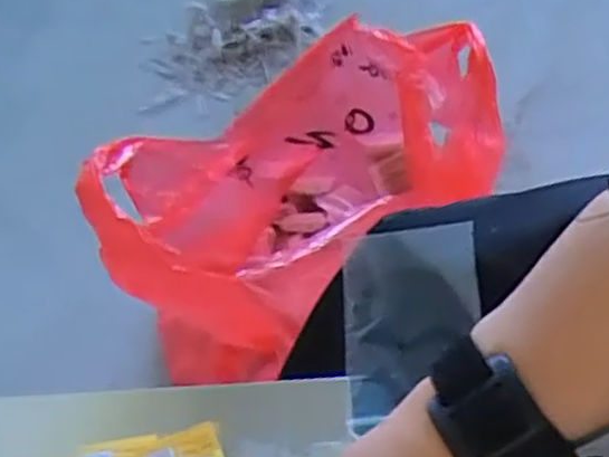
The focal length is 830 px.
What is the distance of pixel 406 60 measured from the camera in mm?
876

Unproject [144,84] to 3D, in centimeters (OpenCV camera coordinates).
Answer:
(-23.6, -21.3, 125.3)

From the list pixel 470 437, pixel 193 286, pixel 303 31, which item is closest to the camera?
pixel 470 437

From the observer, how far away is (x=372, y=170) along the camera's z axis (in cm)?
100.0

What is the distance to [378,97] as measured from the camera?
3.263 feet

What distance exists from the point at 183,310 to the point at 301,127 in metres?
0.327

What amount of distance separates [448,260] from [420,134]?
468mm

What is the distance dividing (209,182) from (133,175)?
0.342 ft

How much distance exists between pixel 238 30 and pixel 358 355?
36.69 inches

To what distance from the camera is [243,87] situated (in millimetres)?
1214

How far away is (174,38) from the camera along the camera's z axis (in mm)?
1273

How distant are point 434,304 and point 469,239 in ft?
0.119

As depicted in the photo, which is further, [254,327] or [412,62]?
[412,62]

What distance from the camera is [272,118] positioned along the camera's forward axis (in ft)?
3.050

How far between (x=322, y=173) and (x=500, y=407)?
2.348 feet

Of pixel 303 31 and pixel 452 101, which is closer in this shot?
pixel 452 101

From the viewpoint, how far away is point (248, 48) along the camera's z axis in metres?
1.250

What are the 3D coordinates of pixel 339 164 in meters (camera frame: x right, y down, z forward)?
(0.042, -0.076, 0.999)

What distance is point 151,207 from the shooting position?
2.635 feet

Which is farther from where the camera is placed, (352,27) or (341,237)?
(352,27)

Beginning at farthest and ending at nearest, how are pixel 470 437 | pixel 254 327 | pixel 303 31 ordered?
1. pixel 303 31
2. pixel 254 327
3. pixel 470 437

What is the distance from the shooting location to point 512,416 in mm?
284

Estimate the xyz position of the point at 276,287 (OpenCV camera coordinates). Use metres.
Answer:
(-0.023, 0.050, 0.701)
